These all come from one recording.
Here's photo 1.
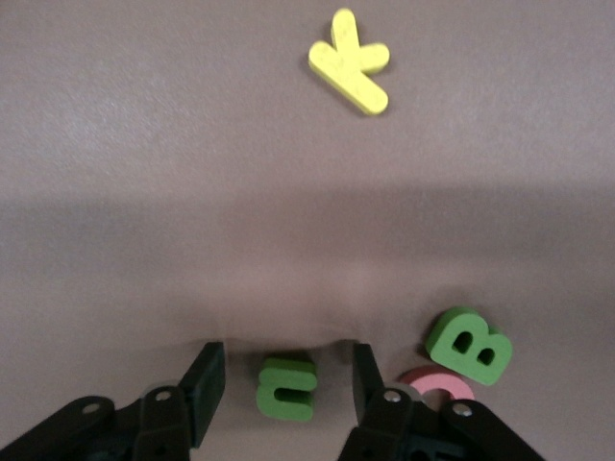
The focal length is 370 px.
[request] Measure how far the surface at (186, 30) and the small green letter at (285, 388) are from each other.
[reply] 0.149 metres
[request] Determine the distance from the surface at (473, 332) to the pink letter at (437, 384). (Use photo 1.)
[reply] 0.026 metres
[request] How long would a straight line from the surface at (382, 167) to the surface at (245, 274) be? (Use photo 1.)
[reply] 0.070 metres
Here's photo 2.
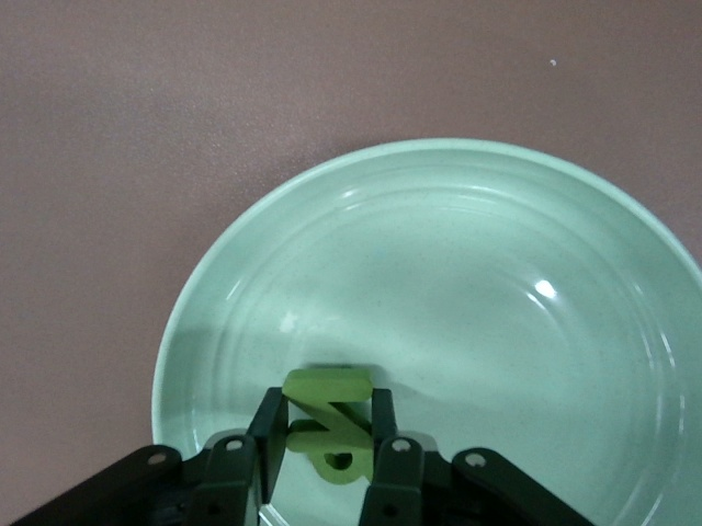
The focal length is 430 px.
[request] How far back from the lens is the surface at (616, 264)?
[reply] 0.146 metres
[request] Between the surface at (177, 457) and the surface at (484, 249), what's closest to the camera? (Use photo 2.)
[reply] the surface at (177, 457)
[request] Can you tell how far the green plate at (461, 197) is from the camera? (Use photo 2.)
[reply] 0.150 metres
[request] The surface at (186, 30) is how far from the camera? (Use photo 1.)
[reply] 0.136 metres
